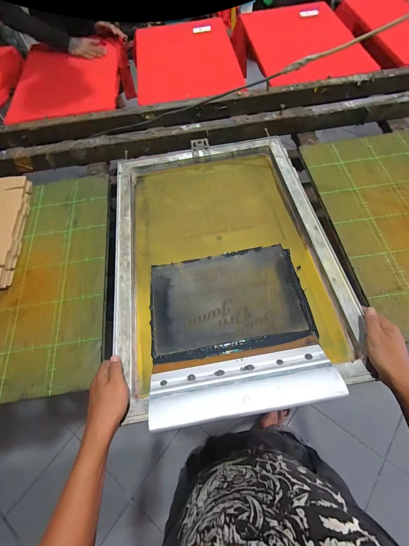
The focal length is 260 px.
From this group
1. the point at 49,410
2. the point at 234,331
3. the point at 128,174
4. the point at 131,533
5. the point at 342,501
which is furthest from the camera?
the point at 49,410

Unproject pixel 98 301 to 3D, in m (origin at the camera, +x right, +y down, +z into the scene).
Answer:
(-0.242, 0.065, 0.602)

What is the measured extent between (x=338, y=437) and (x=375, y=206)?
1.056 meters

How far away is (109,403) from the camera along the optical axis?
40.0 cm

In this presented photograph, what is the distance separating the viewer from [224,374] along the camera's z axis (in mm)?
441

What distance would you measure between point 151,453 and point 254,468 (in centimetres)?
108.3

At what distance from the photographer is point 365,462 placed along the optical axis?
1.137 metres

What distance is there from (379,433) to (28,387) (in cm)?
135.3

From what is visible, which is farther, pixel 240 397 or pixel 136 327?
pixel 136 327

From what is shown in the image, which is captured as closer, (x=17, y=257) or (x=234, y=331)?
(x=234, y=331)

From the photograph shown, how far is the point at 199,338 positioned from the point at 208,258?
185mm

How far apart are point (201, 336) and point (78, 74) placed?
3.921 feet

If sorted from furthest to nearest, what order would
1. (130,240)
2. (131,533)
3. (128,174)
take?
(131,533), (128,174), (130,240)

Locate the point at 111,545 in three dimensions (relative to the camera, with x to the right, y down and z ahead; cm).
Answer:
(-36.9, 107.8, 104.5)

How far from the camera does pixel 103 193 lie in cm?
76.3

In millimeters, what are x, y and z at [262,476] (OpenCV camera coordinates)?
(72, 256, 331)

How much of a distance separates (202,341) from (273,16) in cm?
141.3

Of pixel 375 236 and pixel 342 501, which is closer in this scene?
pixel 342 501

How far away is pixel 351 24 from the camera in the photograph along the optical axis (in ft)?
4.012

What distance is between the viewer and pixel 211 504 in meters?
0.313

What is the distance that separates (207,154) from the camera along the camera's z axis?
752 mm

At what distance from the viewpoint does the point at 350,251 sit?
0.628 meters

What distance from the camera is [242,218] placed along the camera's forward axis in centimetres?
65.0
